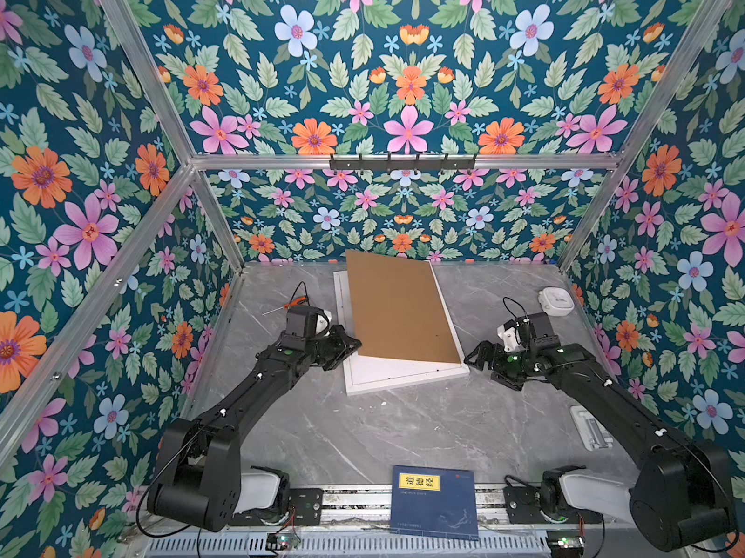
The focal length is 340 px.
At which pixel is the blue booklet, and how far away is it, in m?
(438, 502), 0.750 m
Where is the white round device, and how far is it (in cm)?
(554, 302), 107.4 cm
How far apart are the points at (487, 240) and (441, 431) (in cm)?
66.2
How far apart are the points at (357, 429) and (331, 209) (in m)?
0.660
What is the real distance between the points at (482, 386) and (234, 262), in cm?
93.3
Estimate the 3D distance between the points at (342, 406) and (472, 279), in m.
0.613
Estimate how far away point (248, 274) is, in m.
1.219
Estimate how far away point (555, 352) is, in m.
0.613
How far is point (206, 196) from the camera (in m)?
1.010
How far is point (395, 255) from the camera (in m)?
1.232
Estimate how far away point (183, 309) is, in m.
0.957
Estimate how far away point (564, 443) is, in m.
0.844
